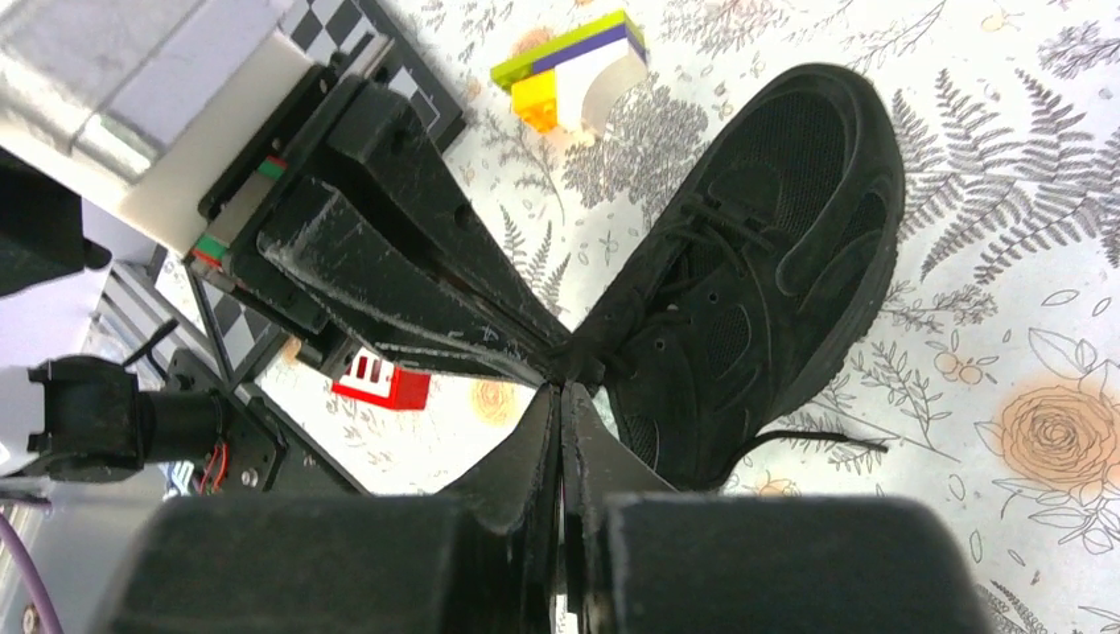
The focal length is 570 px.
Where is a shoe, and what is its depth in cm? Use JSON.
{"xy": [733, 313], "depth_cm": 23.2}
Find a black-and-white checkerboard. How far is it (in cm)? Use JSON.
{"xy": [320, 29], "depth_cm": 49.3}
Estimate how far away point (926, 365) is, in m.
0.260
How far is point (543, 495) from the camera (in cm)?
7.9
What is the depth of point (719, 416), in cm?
23.4
